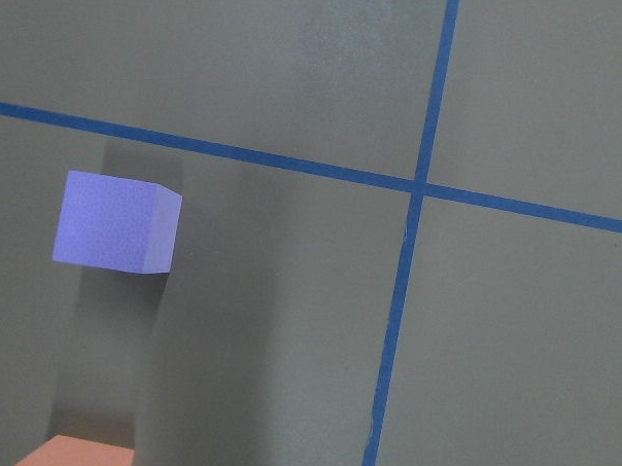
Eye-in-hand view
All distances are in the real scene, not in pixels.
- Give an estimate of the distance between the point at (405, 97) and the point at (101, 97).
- approximately 0.24 meters
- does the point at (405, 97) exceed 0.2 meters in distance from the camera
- yes
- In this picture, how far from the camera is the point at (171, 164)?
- approximately 0.38 meters
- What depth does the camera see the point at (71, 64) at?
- approximately 0.38 meters
